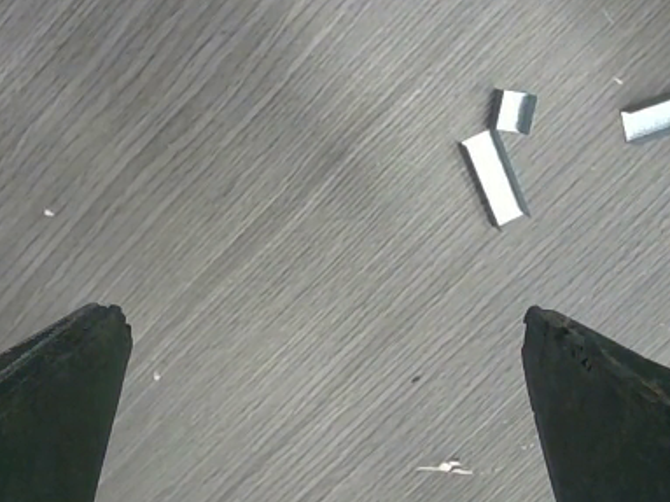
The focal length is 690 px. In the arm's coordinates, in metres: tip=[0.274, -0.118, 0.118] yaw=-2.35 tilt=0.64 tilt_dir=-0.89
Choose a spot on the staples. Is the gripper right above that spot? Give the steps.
Staples: at (494, 179)
Where the gripper would land: (301, 218)
Gap right in the image ≈ 0.071 m
Gap up in the image ≈ 0.014 m
Image right, in the arm's axes = (cos(yaw), sin(yaw)) = (cos(-2.35), sin(-2.35)) = (-0.703, -0.711)
Image up, in the arm's axes = (-sin(yaw), cos(yaw)) = (0.711, -0.703)
Move = gap right · image right + gap up · image up = 0.071 · (-0.703, -0.711) + 0.014 · (0.711, -0.703) = (-0.040, -0.060) m
Target = tip + move = (0.274, -0.118) + (-0.040, -0.060) = (0.234, -0.178) m
Distance to move = √((-0.040)² + (-0.060)²) = 0.072 m
Lined up (within 0.02 m)? 0.072 ≥ 0.02, so no
